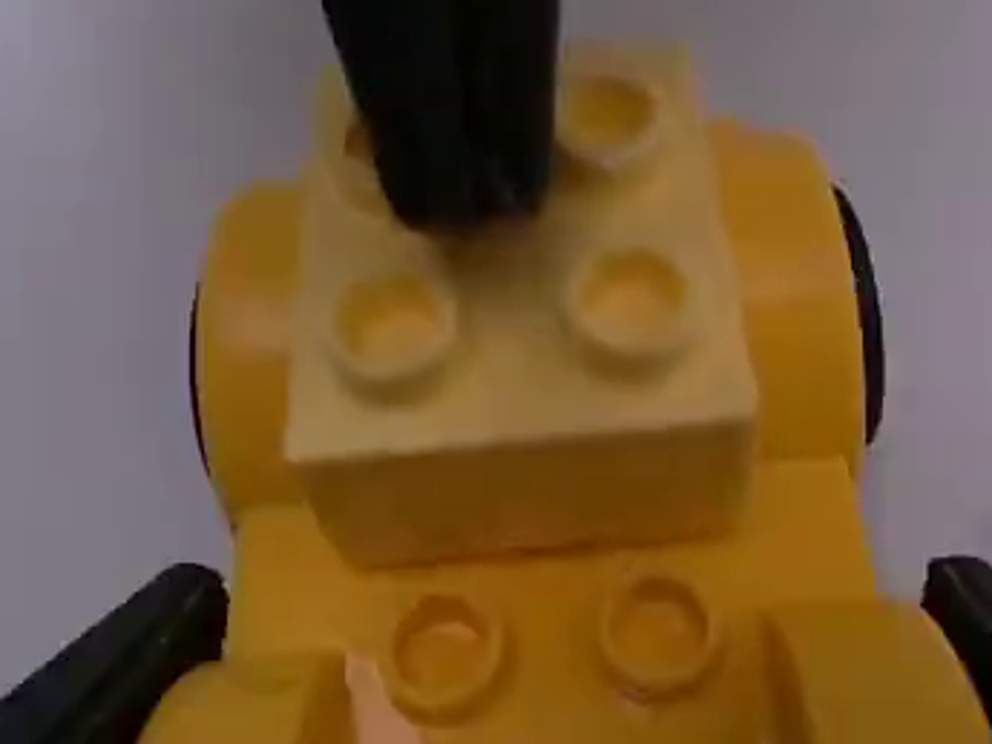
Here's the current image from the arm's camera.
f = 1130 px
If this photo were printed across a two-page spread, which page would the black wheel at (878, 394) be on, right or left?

right

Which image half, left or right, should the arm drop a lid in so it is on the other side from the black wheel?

left

